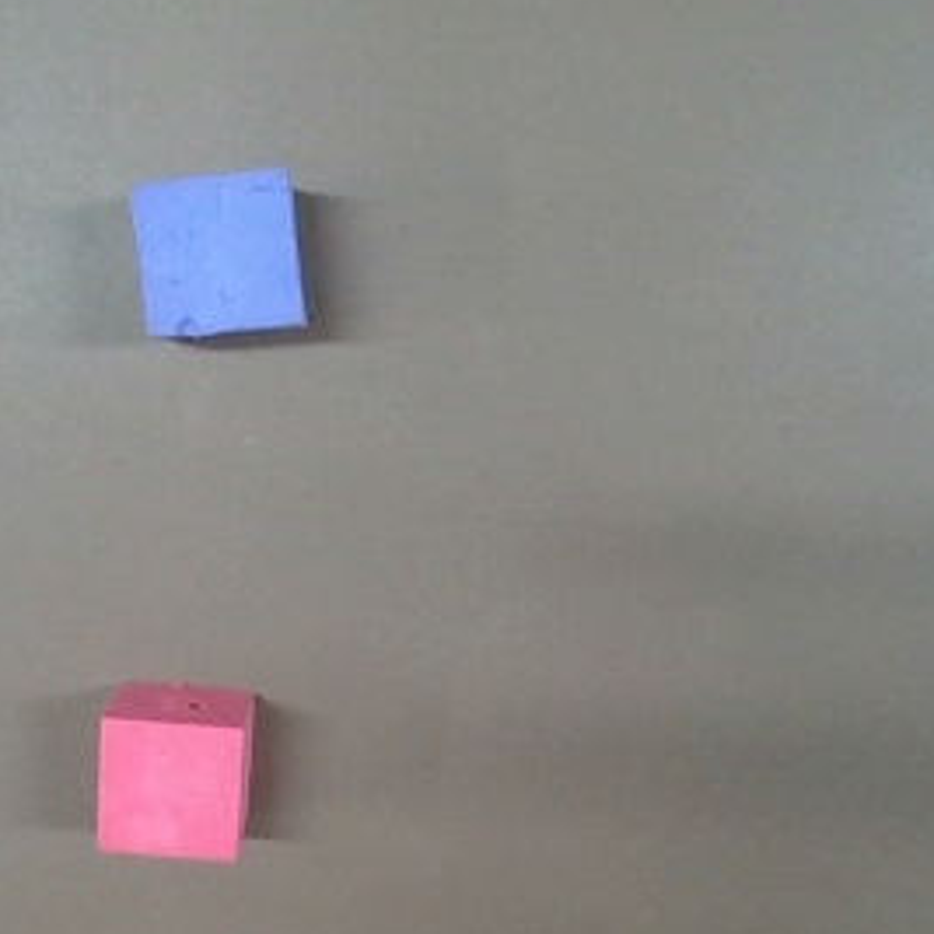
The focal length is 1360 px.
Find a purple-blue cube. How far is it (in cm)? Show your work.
Location: (215, 232)
Edges: (211, 178), (227, 331)
Size in the image = √((227 - 211)² + (331 - 178)²) = 154 px
Physical size ≈ 5.8 cm
Distance = focal length × physical size / size in the image = 1360 × 5.8 / 154 = 51.2 cm
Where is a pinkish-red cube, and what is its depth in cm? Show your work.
Location: (176, 739)
Edges: (166, 856), (180, 685)
Size in the image = √((180 - 166)² + (856 - 685)²) = 172 px
Physical size ≈ 7.6 cm
Distance = focal length × physical size / size in the image = 1360 × 7.6 / 172 = 60.1 cm
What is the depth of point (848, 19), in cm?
56.1
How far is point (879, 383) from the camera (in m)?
0.590
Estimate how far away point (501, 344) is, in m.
0.588
